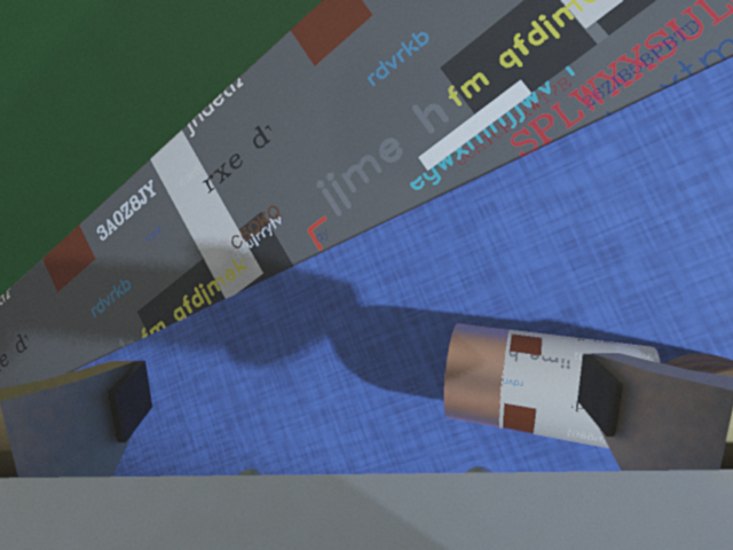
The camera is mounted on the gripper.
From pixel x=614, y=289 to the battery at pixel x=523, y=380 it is 52 mm.
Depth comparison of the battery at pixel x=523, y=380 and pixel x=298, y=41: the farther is pixel x=298, y=41.
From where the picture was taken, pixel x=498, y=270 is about 185 mm away.
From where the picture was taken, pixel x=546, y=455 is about 178 mm away.
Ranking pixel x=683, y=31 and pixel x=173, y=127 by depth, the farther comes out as pixel x=173, y=127.
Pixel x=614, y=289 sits 173 mm from the camera.
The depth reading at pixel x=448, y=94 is 195 mm.
